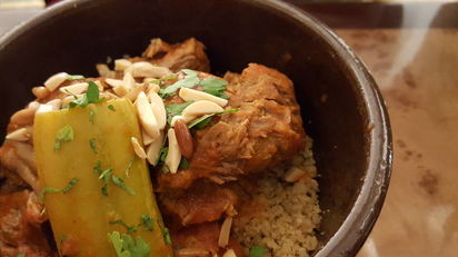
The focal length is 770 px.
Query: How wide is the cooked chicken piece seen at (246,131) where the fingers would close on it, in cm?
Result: 3.7 centimeters
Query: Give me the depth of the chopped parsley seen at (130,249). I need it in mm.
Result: 277 millimeters
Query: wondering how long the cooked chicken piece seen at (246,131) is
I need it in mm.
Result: 63 millimeters
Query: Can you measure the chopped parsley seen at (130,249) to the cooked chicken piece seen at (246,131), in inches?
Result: 2.4 inches
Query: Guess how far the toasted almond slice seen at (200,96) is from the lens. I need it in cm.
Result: 29.3 centimeters
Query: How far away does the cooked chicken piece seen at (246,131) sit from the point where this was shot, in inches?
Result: 11.3 inches
